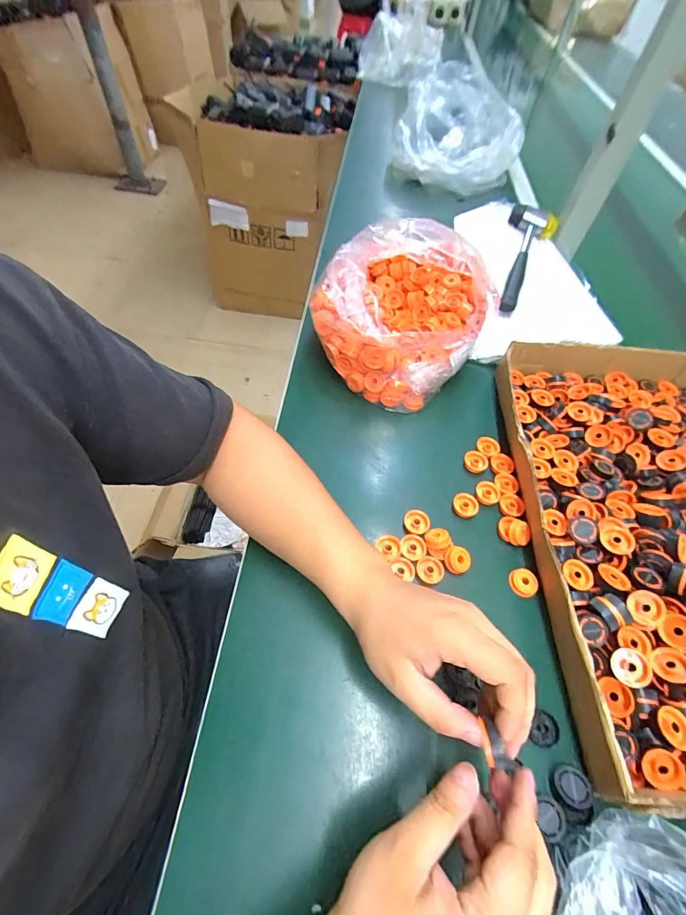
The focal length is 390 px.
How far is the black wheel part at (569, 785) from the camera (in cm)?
28.1
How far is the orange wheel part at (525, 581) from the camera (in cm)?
37.5
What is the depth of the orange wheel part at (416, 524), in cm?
40.6
